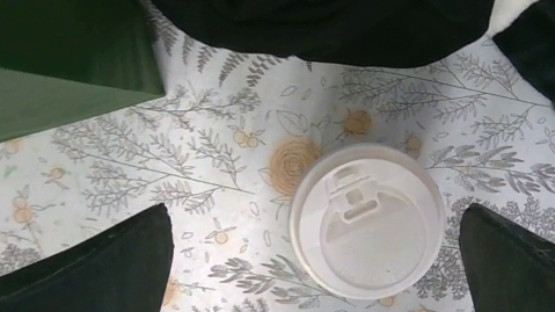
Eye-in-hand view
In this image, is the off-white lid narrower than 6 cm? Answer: No
